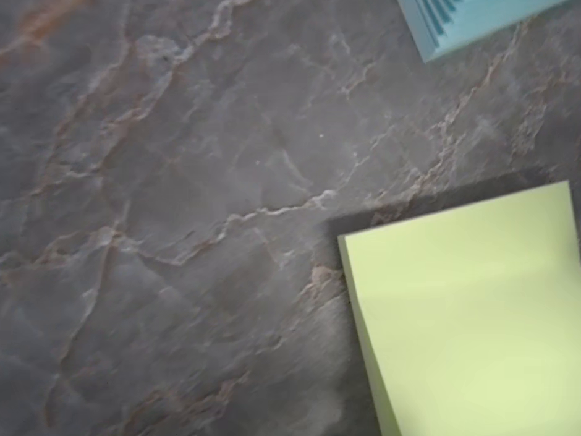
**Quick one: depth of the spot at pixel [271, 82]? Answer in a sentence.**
The z-distance from the camera to the spot at pixel [271, 82] is 5 in.

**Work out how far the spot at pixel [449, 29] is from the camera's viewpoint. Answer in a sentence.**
Along the camera's viewing axis, the spot at pixel [449, 29] is 5 in out.

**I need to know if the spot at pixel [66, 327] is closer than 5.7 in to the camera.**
yes

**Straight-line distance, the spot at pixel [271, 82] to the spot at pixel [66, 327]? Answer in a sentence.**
The spot at pixel [66, 327] lies at a distance from the spot at pixel [271, 82] of about 3 in.

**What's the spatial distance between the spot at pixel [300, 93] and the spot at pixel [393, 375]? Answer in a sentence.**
From the spot at pixel [300, 93] to the spot at pixel [393, 375] it is 3 in.

